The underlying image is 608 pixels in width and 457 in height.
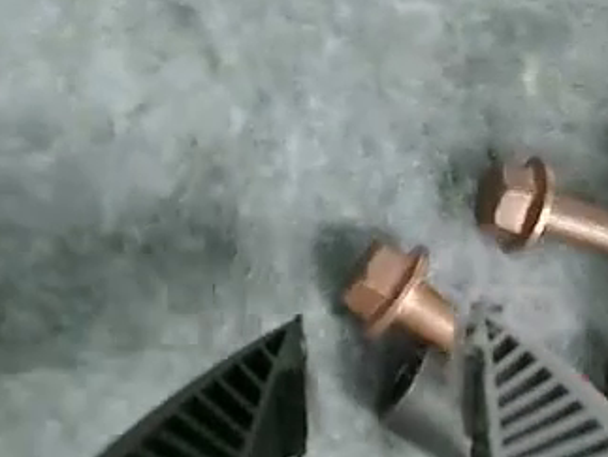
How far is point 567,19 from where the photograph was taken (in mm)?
181

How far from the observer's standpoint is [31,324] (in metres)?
0.159

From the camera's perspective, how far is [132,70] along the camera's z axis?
6.61 inches

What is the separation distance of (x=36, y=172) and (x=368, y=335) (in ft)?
0.230

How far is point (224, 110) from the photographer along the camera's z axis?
0.169m

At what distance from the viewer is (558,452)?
94mm

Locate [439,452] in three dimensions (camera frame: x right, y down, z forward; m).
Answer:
(0.026, 0.042, 0.159)

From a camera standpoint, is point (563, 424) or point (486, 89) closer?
point (563, 424)

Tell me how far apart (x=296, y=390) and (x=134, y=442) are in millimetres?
28

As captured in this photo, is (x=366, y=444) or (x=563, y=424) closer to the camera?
(x=563, y=424)

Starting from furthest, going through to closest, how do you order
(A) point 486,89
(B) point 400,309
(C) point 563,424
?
(A) point 486,89
(B) point 400,309
(C) point 563,424

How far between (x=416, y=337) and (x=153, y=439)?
0.227 feet

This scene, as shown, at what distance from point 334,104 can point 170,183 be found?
0.120ft

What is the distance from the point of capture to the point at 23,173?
0.163 m

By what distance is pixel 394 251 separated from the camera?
0.157m

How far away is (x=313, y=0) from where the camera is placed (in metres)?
0.175

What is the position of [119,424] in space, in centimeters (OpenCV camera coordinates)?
(-3.4, 3.6, 15.8)

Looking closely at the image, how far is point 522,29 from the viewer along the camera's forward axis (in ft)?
0.588

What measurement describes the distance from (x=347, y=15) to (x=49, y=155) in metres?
0.065

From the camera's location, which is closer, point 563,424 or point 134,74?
point 563,424

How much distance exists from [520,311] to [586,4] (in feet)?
0.226

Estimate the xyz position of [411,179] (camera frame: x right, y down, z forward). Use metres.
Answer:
(0.022, -0.010, 0.171)

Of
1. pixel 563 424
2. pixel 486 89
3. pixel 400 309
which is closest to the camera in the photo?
pixel 563 424
